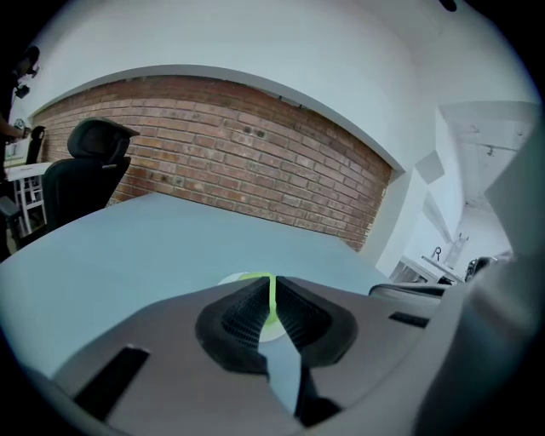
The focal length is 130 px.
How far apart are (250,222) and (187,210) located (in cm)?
29.3

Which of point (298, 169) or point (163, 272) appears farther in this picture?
point (298, 169)

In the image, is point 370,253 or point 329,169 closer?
point 329,169

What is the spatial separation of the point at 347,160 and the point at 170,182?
1.035 m

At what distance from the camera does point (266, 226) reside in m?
0.636

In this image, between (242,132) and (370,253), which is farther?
(370,253)

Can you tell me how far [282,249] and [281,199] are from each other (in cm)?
32.6

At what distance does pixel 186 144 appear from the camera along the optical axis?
0.528 metres

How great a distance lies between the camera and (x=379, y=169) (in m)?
0.759

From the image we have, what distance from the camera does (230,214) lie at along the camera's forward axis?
63.0cm

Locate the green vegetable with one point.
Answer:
(271,291)

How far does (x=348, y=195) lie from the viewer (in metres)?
0.775

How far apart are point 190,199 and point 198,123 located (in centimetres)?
39.5

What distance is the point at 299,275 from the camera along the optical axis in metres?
0.348

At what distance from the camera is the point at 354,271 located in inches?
17.60

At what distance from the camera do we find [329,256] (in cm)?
51.7

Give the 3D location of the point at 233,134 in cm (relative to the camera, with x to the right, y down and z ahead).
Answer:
(-19.1, -40.6, 56.0)

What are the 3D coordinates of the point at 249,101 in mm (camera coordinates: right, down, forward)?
(-117, -578, 517)
